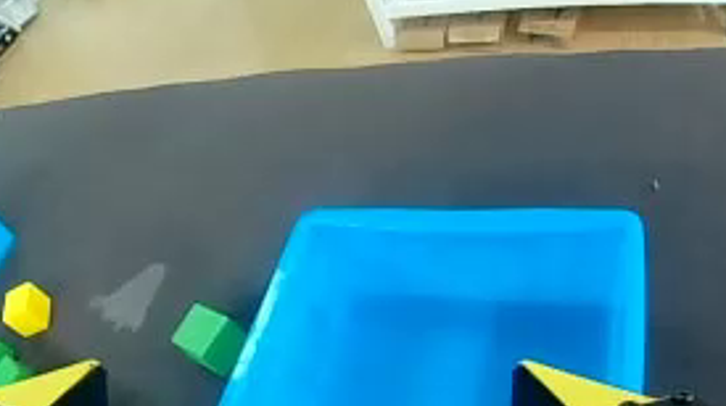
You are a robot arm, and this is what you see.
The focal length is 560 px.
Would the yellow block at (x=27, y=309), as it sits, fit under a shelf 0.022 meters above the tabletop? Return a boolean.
False
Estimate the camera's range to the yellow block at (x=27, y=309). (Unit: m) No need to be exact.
Its depth is about 0.41 meters.
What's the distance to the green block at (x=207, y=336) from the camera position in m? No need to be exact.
0.32 meters from the camera.
